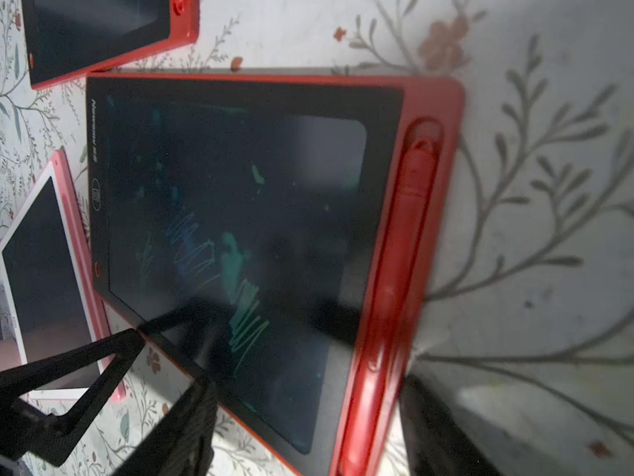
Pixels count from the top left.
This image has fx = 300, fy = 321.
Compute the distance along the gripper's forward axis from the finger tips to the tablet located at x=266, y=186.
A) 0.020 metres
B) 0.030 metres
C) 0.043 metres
C
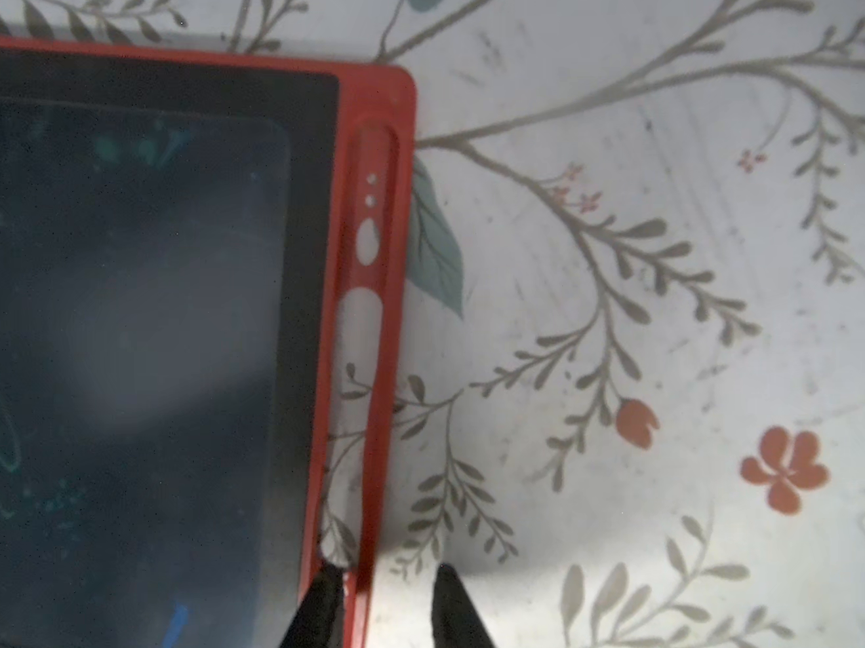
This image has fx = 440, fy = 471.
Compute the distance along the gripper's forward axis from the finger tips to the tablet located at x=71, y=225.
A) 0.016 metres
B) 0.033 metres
B
